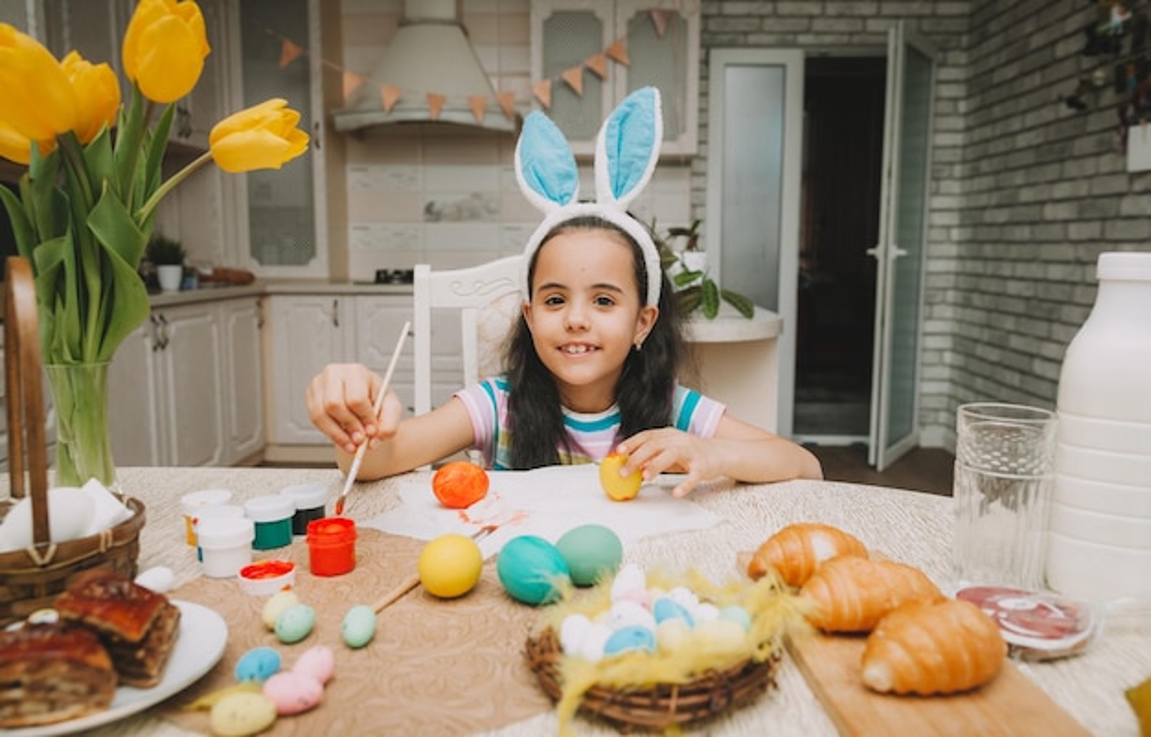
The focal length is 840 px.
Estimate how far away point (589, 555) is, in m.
0.741
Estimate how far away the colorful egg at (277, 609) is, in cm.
65.4
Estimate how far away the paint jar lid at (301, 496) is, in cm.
90.8
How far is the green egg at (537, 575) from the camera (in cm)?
69.8
